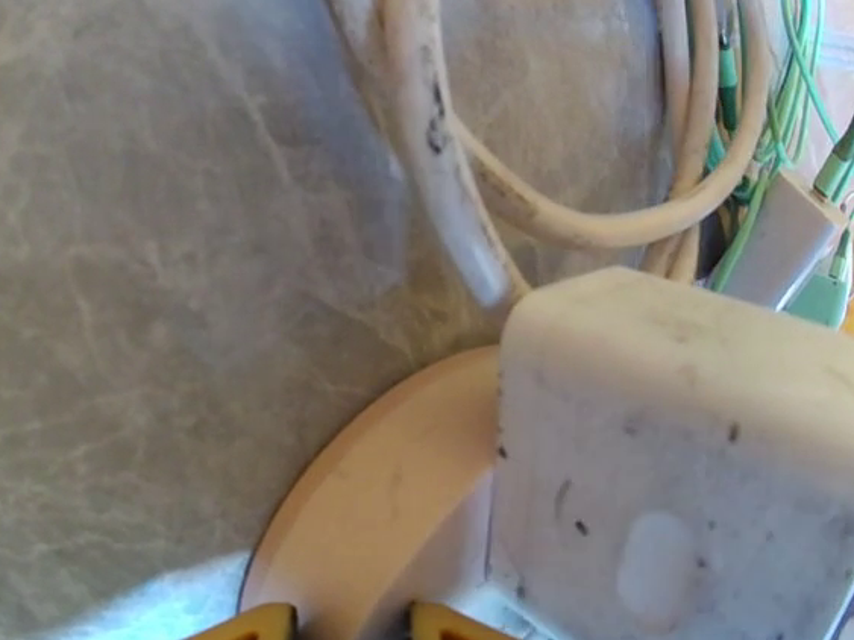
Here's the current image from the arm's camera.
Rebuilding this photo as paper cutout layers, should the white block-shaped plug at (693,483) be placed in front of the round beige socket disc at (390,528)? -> yes
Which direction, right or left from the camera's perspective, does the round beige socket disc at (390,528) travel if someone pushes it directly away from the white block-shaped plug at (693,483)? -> left
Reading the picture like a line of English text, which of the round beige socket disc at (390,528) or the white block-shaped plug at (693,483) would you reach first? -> the round beige socket disc
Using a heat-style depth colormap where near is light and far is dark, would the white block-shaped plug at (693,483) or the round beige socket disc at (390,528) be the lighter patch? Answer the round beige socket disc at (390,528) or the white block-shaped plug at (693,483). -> the white block-shaped plug
